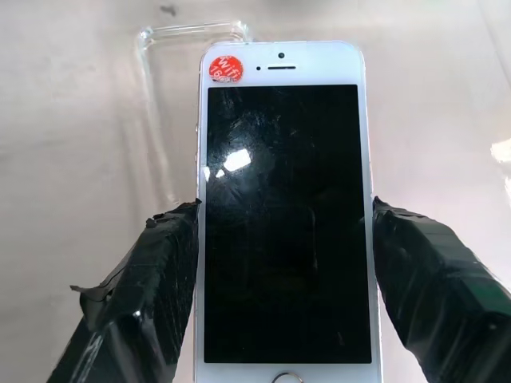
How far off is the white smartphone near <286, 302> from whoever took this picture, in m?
approximately 0.09 meters

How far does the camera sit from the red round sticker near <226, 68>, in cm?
approximately 10 centimeters

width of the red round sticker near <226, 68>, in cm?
approximately 1 centimeter

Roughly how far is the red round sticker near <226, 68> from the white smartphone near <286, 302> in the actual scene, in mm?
approximately 77 millimeters

